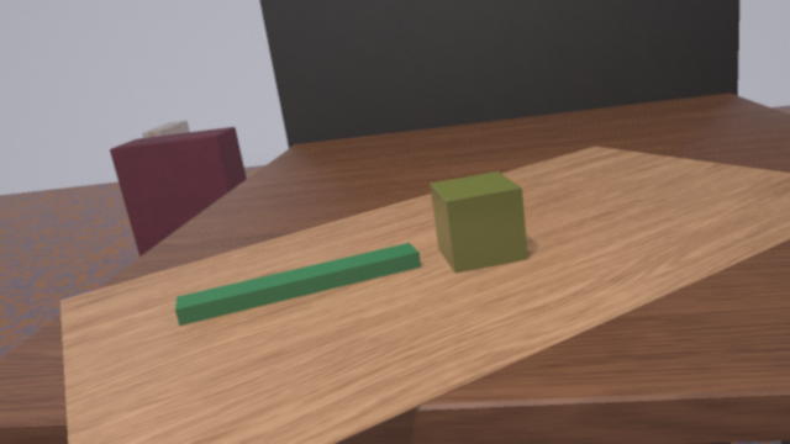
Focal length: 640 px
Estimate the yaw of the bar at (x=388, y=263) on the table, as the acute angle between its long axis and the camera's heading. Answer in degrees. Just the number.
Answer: 77
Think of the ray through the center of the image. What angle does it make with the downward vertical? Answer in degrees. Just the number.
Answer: 72
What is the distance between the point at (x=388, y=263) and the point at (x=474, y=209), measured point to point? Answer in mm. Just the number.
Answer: 81
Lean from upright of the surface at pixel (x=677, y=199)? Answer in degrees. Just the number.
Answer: 90
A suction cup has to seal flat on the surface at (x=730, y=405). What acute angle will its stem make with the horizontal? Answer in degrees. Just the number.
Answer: 0
